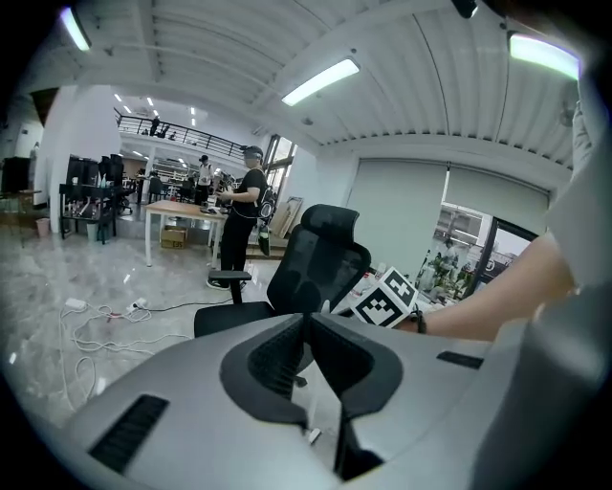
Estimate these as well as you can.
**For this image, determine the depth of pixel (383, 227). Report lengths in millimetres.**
Around 2407 mm.

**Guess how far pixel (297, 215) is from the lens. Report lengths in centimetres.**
Maybe 379.2 cm.

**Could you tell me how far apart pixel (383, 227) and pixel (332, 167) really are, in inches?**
About 71.0 in.

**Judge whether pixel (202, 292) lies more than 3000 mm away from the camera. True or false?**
false

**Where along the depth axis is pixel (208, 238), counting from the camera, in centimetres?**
249.1 cm or so.

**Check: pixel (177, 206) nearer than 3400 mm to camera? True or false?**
true

